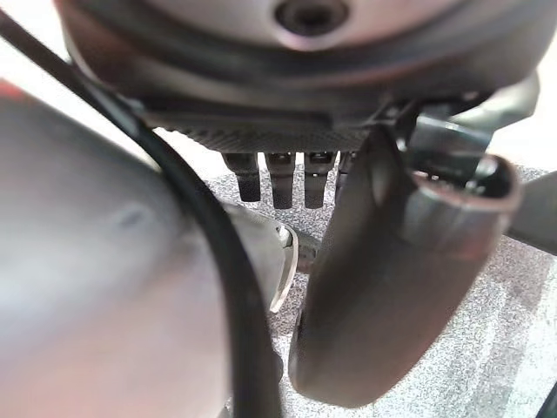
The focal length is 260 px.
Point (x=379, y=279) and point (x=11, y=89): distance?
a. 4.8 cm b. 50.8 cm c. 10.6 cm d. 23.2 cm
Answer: c
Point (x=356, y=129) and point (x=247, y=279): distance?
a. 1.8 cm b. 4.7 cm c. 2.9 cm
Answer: b
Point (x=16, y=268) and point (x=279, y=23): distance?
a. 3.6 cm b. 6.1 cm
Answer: b
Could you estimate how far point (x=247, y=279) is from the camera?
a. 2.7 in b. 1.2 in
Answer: a
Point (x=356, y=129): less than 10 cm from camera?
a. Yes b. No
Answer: a
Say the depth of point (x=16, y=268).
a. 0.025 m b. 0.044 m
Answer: b
